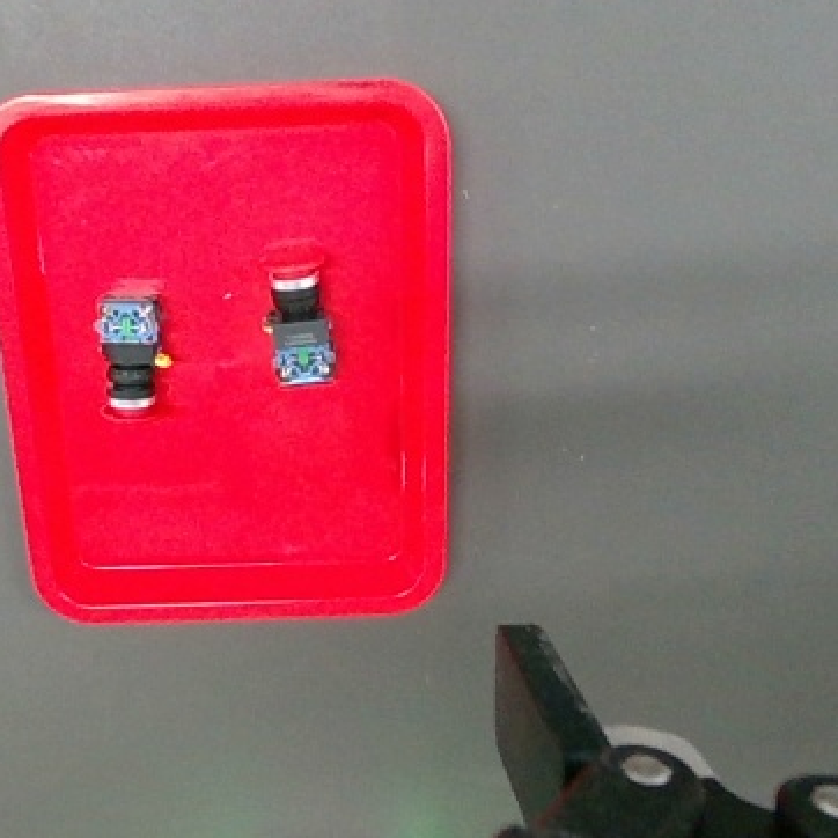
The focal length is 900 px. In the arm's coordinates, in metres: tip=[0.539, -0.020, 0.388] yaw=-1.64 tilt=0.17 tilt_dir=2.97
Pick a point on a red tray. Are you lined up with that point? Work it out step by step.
Red tray: pixel (253, 498)
Where the gripper would land: (286, 295)
Error right in the image ≈ -0.025 m
Error up in the image ≈ -0.140 m
Image right, in the arm's axes = (cos(yaw), sin(yaw)) = (cos(-1.64), sin(-1.64)) = (-0.069, -0.998)
Image up, in the arm's axes = (-sin(yaw), cos(yaw)) = (0.998, -0.069)
Move = error right × image right + error up × image up = -0.025 × (-0.069, -0.998) + (-0.140) × (0.998, -0.069) = (-0.138, 0.035) m
Target = tip + move = (0.539, -0.020) + (-0.138, 0.035) = (0.401, 0.015) m
Distance to move = √((-0.138)² + 0.035²) = 0.142 m
Lined up (within 0.02 m)? 0.142 ≥ 0.02, so no
